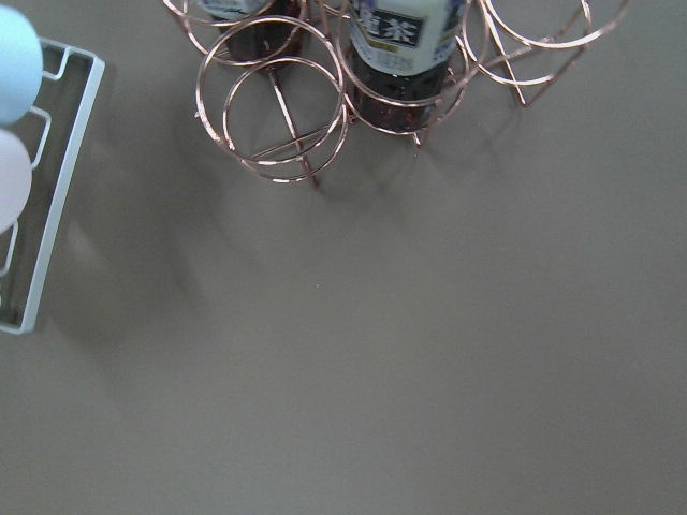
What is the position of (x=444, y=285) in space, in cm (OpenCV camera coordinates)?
(8.0, 2.0, 39.7)

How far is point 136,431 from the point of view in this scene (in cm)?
40.0

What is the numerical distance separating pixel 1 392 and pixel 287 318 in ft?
0.788

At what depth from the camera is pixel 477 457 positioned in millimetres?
393

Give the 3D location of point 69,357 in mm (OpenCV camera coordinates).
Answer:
(-222, 79, 403)

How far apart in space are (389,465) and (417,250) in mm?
171

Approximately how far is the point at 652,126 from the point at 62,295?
19.41 inches

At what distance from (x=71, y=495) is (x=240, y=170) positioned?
0.296 meters

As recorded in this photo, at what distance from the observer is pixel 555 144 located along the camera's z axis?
39.9 cm

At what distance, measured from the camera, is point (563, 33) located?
40.1 centimetres

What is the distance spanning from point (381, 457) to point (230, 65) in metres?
0.338

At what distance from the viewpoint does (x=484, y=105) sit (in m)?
0.401

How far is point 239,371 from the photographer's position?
39.9 centimetres

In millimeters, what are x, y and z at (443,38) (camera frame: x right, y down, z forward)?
(53, -118, 265)

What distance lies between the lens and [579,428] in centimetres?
39.2

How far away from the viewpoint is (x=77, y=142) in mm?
405

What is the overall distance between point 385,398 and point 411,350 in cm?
4.3

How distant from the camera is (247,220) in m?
0.402
